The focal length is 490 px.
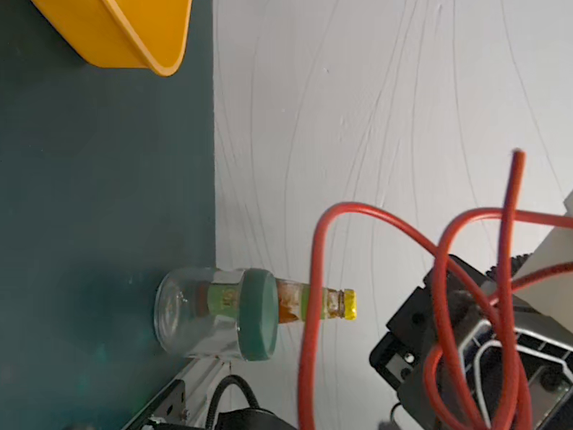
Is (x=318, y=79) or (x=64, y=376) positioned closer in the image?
(x=64, y=376)

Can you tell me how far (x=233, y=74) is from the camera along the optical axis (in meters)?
0.713

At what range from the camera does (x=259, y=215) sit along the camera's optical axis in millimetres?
727

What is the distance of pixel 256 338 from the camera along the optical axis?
1.503ft

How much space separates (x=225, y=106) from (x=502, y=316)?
599 millimetres

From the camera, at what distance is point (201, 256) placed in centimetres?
62.3

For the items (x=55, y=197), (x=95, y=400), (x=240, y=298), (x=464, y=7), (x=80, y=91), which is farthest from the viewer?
(x=464, y=7)

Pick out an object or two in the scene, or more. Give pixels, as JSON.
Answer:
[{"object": "glass jar", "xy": [218, 314]}, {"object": "red cable", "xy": [307, 363]}]

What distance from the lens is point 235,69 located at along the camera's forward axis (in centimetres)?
71.2

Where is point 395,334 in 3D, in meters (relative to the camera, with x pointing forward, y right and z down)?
(0.259, 0.053, 0.055)

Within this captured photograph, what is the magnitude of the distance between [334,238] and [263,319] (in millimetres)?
274

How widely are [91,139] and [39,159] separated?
67 millimetres

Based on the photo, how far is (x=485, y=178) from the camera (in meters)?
0.676

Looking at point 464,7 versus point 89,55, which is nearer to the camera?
point 89,55

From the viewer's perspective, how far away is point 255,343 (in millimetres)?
460

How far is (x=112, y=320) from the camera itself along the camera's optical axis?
402 mm

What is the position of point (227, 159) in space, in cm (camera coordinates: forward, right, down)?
(72.6, -9.2, -8.0)

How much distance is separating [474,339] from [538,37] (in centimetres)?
60.1
